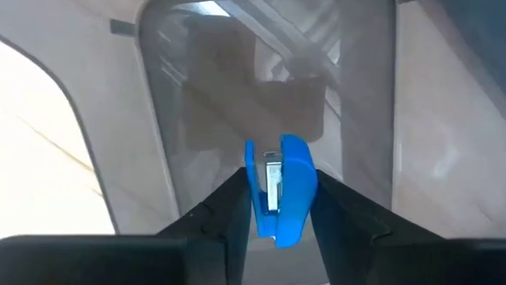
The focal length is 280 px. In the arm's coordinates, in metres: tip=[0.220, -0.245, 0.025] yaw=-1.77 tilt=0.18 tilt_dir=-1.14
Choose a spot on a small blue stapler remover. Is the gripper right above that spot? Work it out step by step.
Small blue stapler remover: at (281, 203)
Going straight down, the gripper lands at: (281, 179)
Error right in the picture: about -0.004 m
Error up in the picture: about -0.001 m
Picture right, in the arm's axes = (cos(yaw), sin(yaw)) = (cos(-1.77), sin(-1.77)) = (-0.198, -0.980)
Picture up, in the arm's axes = (-sin(yaw), cos(yaw)) = (0.980, -0.198)
Move = error right * picture right + error up * picture up = -0.004 * (-0.198, -0.980) + (-0.001) * (0.980, -0.198) = (0.000, 0.004) m
New position = tip + move = (0.220, -0.245) + (0.000, 0.004) = (0.220, -0.241) m
Length of the move = sqrt(0.000^2 + 0.004^2) = 0.004 m
Lined up (within 0.02 m)? 0.004 < 0.02, so yes
